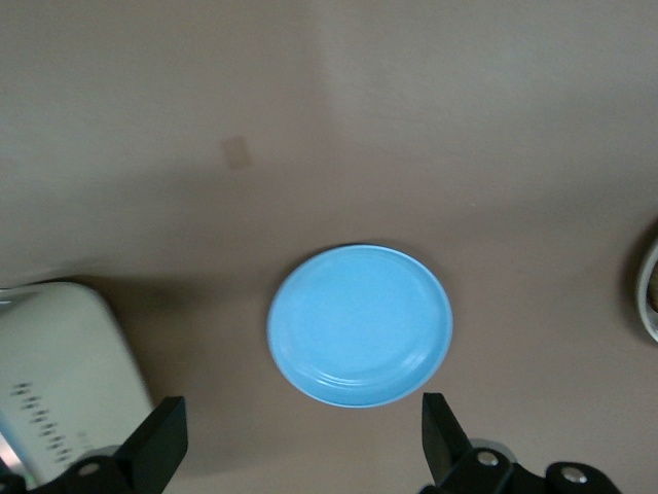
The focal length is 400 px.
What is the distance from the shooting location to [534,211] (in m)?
0.424

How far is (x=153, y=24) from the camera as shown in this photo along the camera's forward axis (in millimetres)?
354

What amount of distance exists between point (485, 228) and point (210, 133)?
0.301 m

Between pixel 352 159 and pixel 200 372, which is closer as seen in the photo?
pixel 352 159

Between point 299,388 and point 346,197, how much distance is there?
0.221 m

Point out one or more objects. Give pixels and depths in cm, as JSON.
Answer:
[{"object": "toaster", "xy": [57, 377], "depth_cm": 32.8}]

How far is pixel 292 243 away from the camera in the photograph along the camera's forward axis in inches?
16.68

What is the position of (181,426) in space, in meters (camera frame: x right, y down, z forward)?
(-0.056, 0.065, 0.147)

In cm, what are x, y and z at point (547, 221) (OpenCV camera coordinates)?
(23.3, -3.2, 42.9)

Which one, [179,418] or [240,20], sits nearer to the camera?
[179,418]

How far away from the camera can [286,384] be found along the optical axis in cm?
47.8

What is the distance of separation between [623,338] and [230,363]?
0.473m

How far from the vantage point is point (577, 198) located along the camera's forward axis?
422mm

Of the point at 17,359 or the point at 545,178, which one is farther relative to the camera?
the point at 545,178

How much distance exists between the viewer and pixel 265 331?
45.5cm

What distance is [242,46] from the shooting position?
14.28 inches

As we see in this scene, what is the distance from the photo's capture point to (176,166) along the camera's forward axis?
1.291 feet

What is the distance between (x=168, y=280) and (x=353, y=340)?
21.5 cm
